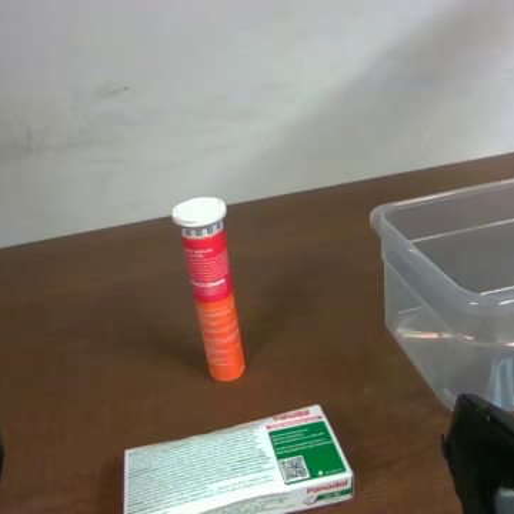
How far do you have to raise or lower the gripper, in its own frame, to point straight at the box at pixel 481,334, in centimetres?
7.2 centimetres down
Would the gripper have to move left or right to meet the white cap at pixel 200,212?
Left
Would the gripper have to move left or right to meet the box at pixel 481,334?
Right
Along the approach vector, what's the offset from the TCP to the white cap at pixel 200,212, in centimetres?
19.8 centimetres
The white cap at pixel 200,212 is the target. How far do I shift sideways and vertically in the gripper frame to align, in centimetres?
1.7 centimetres left and 2.8 centimetres down
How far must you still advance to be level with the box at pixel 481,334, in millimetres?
132 millimetres
